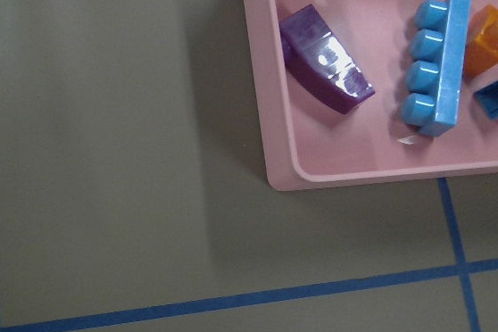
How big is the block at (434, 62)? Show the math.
Physical span ≈ 12.1 cm
Opposite edges: (426, 135), (442, 2)
Span in pixels = √((442 − 426)² + (135 − 2)²) = 134 px
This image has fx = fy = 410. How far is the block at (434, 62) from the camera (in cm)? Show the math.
Distance from the camera = focal length × physical span / span in pixels = 410 × 12.1 / 134 = 37.0 cm
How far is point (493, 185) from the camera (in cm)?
38.3
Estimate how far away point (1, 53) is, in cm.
35.5
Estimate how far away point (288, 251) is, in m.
0.355
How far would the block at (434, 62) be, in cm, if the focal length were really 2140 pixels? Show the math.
Distance from the camera = focal length × physical span / span in pixels = 2140 × 12.1 / 134 = 193.2 cm
